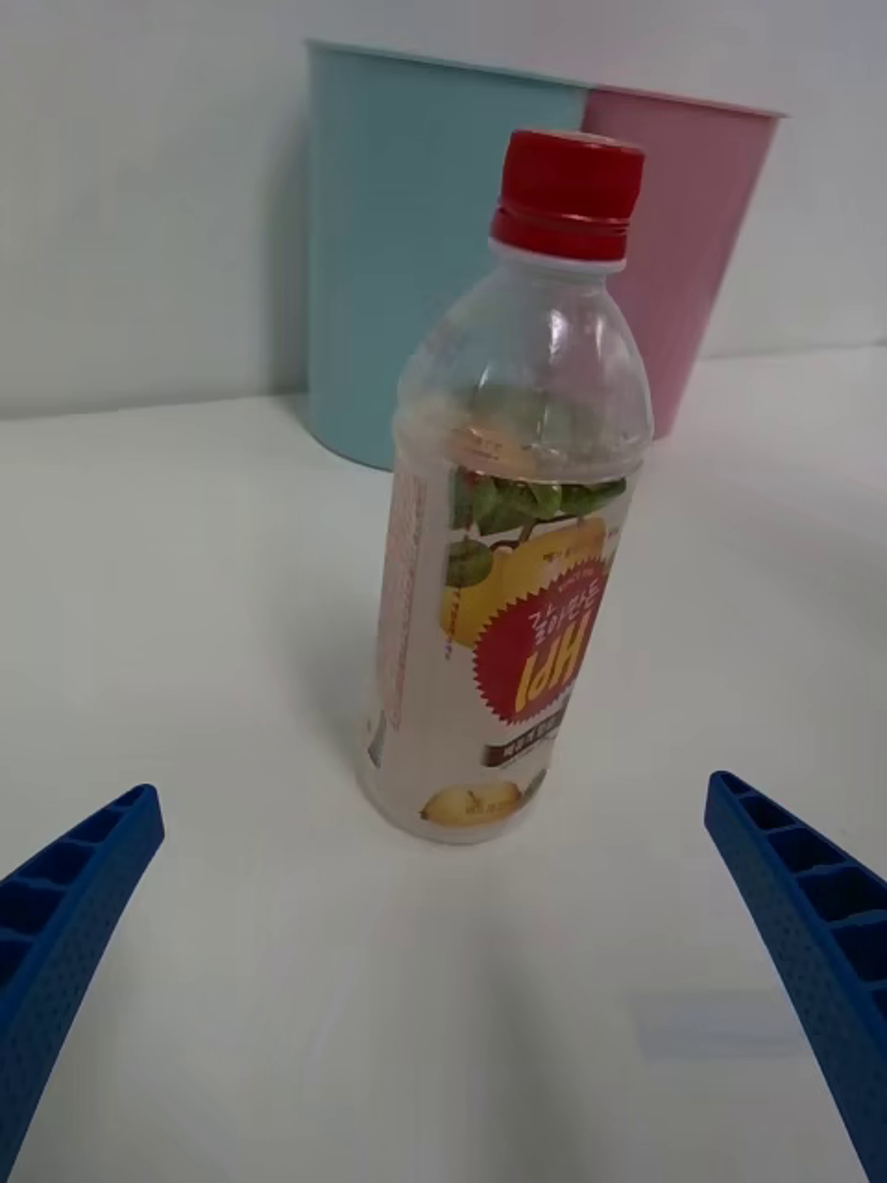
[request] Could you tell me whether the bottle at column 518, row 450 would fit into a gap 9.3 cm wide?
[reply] Yes.
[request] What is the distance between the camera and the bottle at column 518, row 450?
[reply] 16.8 cm.
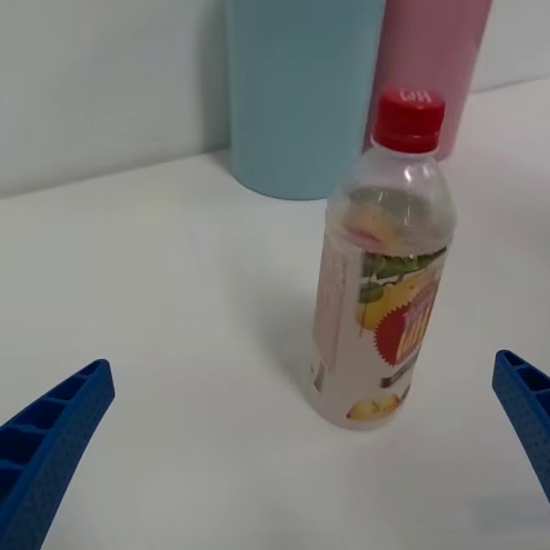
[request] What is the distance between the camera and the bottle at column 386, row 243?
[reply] 24.3 cm.
